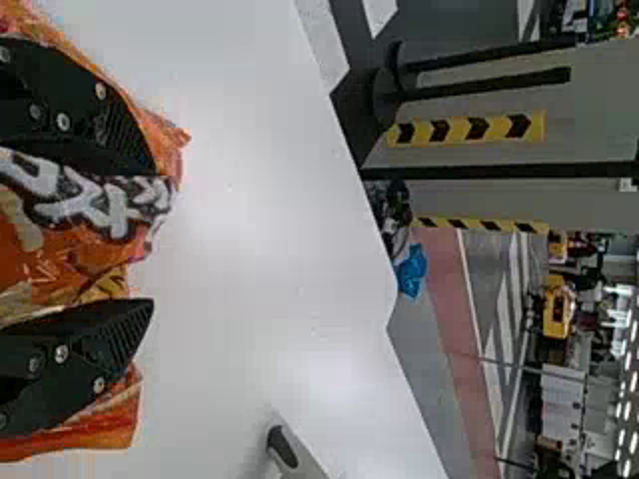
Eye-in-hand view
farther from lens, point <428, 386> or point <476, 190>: point <428, 386>
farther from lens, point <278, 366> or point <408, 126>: point <408, 126>
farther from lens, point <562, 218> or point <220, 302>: point <562, 218>
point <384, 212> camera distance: 2.44 m
